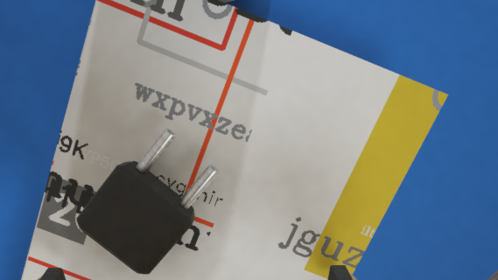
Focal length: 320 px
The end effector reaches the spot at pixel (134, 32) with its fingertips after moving 0.02 m left, 0.08 m up and 0.03 m forward.
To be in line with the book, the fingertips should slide 0.02 m right.
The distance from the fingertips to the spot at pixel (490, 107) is 0.14 m.
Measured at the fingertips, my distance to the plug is 0.03 m.
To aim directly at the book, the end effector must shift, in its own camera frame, up.
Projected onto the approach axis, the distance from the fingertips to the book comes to 0.01 m.
